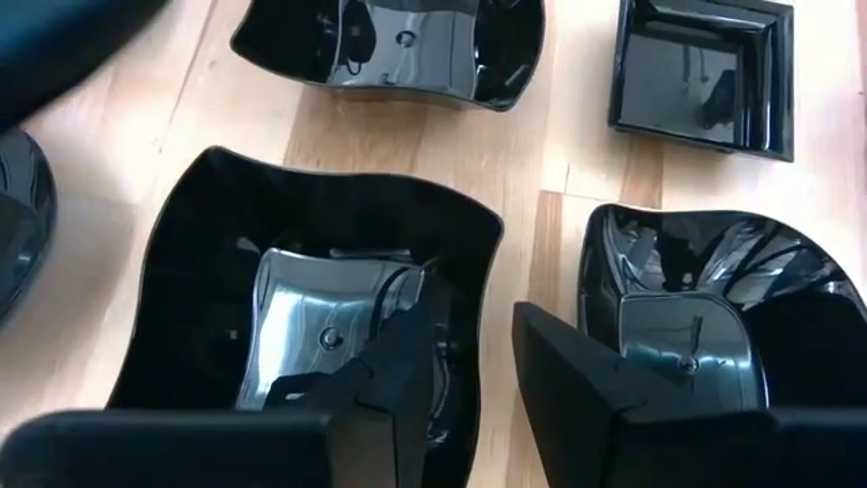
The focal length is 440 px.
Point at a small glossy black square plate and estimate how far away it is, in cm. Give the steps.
Pixel: (702, 92)
Opposite edges: (614, 64), (791, 82)
Size in pixels = sqrt((791 - 614)^2 + (82 - 64)^2) = 178 px
Real size ≈ 6.4 cm
Depth = focal length * real size / size in pixels = 440 * 6.4 / 178 = 15.8 cm
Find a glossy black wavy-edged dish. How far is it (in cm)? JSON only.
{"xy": [413, 49], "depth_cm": 16.3}
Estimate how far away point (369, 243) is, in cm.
13.4
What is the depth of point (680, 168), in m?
0.158
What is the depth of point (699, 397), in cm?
12.6
